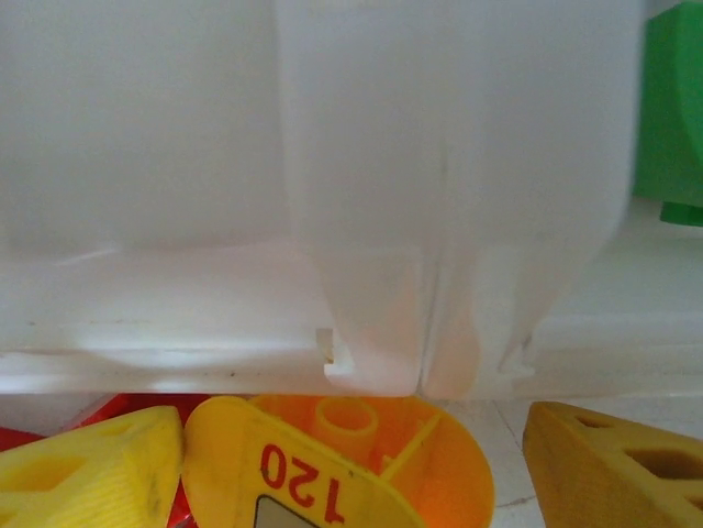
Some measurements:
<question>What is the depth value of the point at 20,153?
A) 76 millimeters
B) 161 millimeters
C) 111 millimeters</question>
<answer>C</answer>
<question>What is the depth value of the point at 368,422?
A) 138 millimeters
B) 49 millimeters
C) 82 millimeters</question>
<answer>C</answer>
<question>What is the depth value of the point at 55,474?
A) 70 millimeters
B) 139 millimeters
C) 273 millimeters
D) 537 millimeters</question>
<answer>A</answer>
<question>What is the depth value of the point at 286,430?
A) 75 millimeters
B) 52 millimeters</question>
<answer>A</answer>
